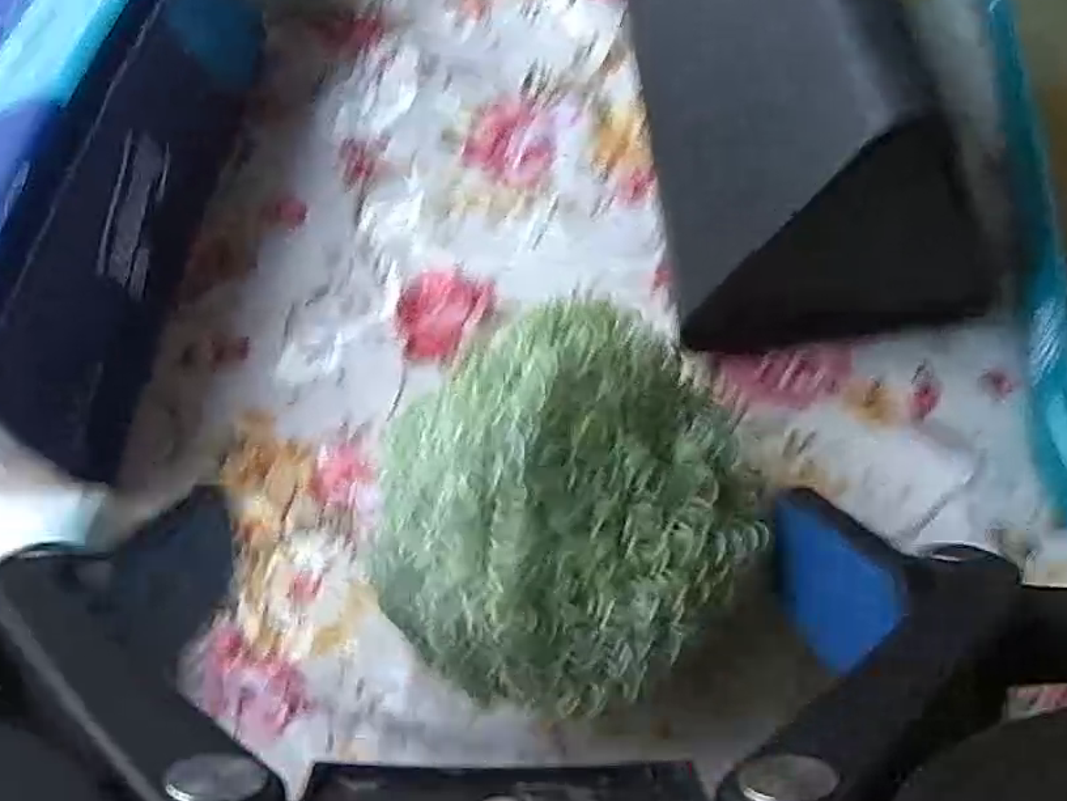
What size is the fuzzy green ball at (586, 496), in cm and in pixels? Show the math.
True size: about 5.5 cm
Opposite edges: (414, 648), (709, 389)
Apparent size = sqrt((709 - 414)^2 + (648 - 389)^2) = 393 px
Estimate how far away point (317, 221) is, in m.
0.23
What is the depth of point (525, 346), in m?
0.13
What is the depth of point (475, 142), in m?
0.24
